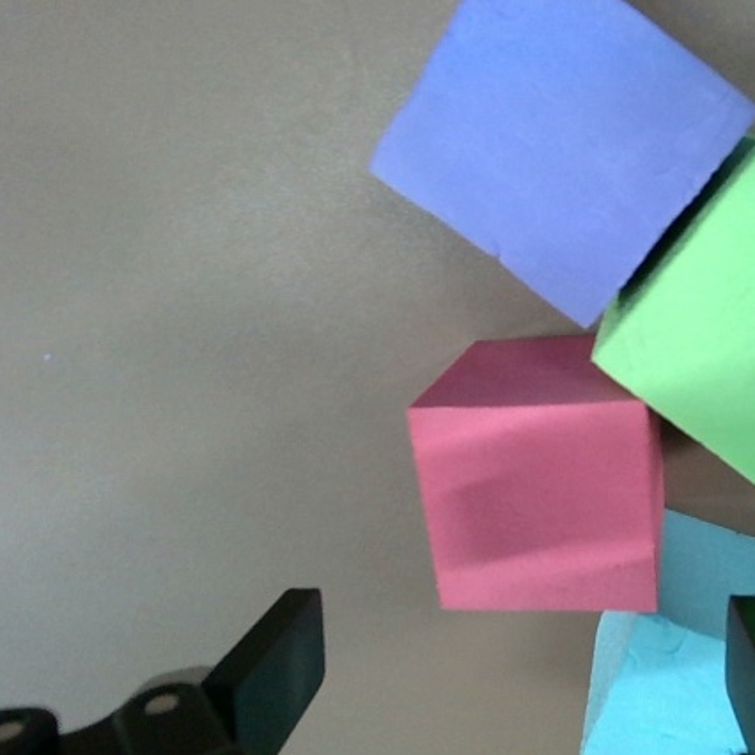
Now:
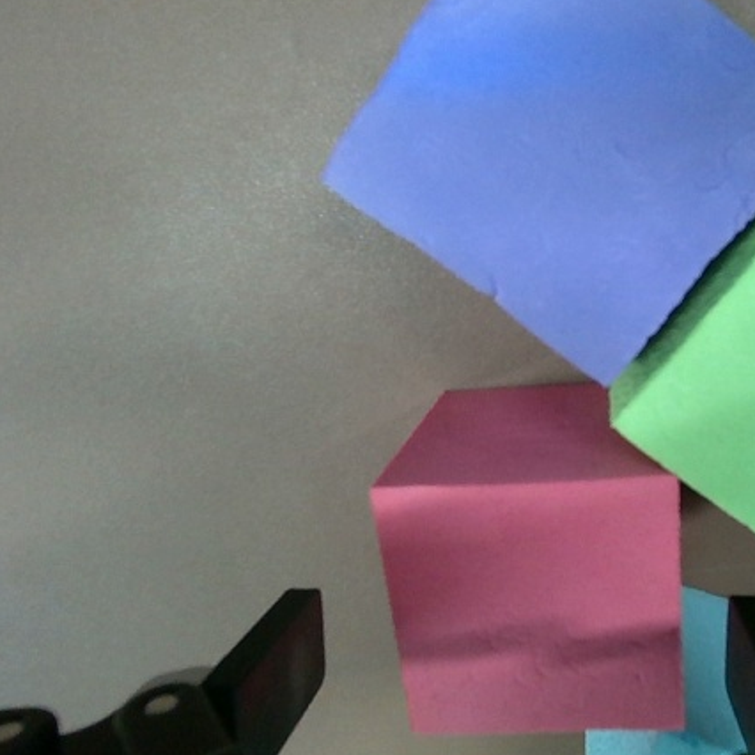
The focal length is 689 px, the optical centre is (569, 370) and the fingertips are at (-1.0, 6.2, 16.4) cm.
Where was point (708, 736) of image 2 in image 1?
[677, 619]
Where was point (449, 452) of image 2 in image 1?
[471, 385]
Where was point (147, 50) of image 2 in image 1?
[237, 62]
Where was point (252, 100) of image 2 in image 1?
[319, 100]
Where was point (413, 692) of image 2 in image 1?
[441, 573]
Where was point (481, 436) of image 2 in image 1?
[498, 373]
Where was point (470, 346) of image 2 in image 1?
[496, 304]
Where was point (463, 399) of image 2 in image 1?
[488, 347]
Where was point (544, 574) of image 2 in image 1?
[542, 480]
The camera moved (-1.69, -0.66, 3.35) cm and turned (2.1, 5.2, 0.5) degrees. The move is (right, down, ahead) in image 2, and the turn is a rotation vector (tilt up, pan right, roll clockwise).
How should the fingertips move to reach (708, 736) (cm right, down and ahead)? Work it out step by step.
Same point in image 1: (677, 619)
Lens distortion: small
With the camera's turn undone = (677, 619) rotated by (-2.1, -5.2, -0.5) degrees = (617, 645)
Parallax in x = 617 - 708 = -91 px
Pixels from centre = 617 - 569 = 48 px
Depth = (focal length × move right - pixels from centre × move ahead) / parallax = (689 × (-1.69) - 48 × 3.35) / (-91) = (-1164.41 - 160.8) / (-91) = -1325.21 / (-91) = 14.6 cm
Right of the camera = (x - centre x) × depth / focal length = (708 - 569) × 14.6 / 689 = 2.9 cm
Down from the camera = (y - centre y) × depth / focal length = (736 - 370) × 14.6 / 689 = 7.8 cm
From the fingertips = (right, down, depth) - fingertips = (2.9, 7.8, 14.6) - (-1.0, 6.2, 16.4) = (3.9, 1.6, -1.8) cm
Between the fingers? maybe
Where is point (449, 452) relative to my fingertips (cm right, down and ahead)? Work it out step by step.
Same point in image 1: (471, 385)
Lens distortion: small
With the camera's turn undone = (471, 385) rotated by (-2.1, -5.2, -0.5) degrees = (406, 412)
Parallax in x = 406 - 449 = -43 px
Pixels from centre = 406 - 569 = -163 px
Depth = (focal length × move right - pixels from centre × move ahead) / parallax = (689 × (-1.69) - (-163) × 3.35) / (-43) = (-1164.41 - (-546.05)) / (-43) = -618.36 / (-43) = 14.4 cm
Right of the camera = (x - centre x) × depth / focal length = (449 - 569) × 14.4 / 689 = -2.5 cm
Down from the camera = (y - centre y) × depth / focal length = (452 - 370) × 14.4 / 689 = 1.7 cm
From the fingertips = (right, down, depth) - fingertips = (-2.5, 1.7, 14.4) - (-1.0, 6.2, 16.4) = (-1.5, -4.5, -2.0) cm
Between the fingers? no
